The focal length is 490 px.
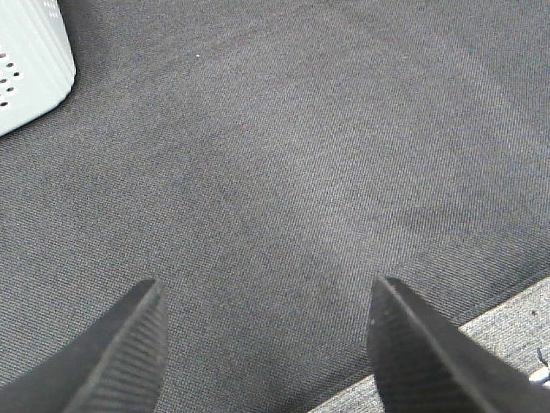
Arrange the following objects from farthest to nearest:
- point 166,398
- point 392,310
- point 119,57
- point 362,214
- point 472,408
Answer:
point 119,57 → point 362,214 → point 166,398 → point 392,310 → point 472,408

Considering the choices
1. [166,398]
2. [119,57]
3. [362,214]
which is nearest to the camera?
[166,398]

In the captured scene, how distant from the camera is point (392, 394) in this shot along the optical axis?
0.350 ft

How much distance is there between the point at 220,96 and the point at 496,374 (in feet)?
1.148

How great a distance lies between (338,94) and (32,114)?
241 mm

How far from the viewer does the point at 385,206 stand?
1.182 ft

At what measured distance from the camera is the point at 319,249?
34.8 centimetres

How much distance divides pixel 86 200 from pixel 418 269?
0.243 metres

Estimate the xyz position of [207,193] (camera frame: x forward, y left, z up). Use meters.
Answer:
(0.365, 0.050, 0.010)

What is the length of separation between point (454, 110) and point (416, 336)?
0.337 metres

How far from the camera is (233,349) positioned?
32.1 cm

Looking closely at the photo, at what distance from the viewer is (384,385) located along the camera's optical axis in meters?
0.112

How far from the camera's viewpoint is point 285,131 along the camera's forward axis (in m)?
0.386

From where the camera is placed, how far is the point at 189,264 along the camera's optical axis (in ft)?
1.129

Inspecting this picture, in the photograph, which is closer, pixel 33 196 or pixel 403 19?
pixel 33 196

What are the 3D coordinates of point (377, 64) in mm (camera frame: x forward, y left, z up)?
(411, -86, 119)

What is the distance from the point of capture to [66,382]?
0.075 metres

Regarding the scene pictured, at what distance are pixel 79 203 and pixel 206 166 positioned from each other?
97 millimetres

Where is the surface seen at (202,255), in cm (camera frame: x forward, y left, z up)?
(34.7, 5.1, -3.4)

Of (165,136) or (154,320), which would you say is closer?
(154,320)

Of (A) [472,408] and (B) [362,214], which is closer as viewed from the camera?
(A) [472,408]

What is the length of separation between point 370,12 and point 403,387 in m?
0.397

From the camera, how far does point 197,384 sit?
0.313 meters
